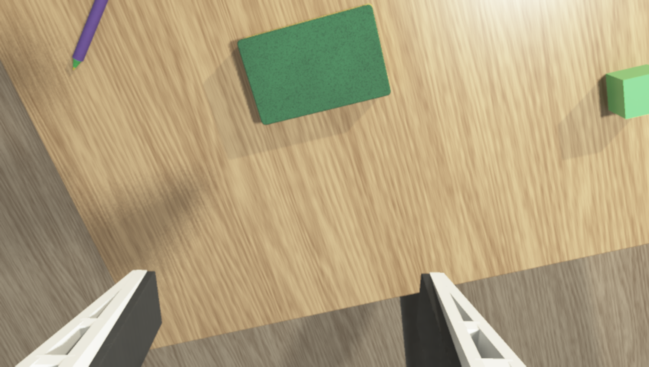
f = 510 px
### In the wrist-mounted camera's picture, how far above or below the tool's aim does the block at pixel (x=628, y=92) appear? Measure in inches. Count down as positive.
-0.3

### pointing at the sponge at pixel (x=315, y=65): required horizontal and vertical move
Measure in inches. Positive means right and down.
(+0.1, -0.9)

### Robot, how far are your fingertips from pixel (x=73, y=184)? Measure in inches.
15.7

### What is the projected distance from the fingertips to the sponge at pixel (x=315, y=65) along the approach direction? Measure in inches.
10.7

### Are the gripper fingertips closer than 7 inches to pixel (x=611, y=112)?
No

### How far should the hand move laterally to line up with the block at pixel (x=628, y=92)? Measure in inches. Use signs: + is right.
+9.1

